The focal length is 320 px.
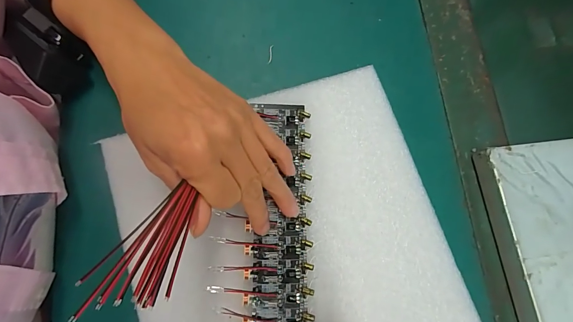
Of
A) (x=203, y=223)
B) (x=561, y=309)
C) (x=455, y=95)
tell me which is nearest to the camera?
(x=203, y=223)

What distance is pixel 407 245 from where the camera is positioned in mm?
233

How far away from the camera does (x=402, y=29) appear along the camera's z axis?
0.943 feet

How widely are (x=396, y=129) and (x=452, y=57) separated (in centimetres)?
9.6

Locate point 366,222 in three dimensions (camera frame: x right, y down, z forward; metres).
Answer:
(0.058, 0.045, 0.236)

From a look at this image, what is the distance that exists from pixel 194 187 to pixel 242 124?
0.04 meters

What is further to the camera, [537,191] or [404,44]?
[404,44]

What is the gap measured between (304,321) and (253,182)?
102mm

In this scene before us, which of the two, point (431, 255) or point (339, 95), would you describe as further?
point (339, 95)

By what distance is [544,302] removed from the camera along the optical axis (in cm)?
21.9

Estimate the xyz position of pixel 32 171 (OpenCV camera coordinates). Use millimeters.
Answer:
(-149, 6, 194)

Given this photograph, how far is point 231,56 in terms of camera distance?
0.27 metres

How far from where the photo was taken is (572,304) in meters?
0.22

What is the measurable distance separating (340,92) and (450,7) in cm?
14.3

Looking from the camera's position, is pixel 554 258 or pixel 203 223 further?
pixel 554 258

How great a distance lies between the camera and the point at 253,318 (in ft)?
0.69

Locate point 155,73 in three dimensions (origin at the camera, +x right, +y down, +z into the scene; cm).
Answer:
(-7.4, -4.9, 18.6)

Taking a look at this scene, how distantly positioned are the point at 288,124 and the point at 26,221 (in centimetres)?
18.6

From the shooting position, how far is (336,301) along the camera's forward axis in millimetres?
222

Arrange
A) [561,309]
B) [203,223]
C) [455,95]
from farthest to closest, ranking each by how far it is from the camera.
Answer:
[455,95] > [561,309] > [203,223]

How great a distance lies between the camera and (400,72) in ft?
0.93

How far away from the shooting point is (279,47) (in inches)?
10.98

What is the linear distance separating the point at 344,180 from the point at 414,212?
5.7cm
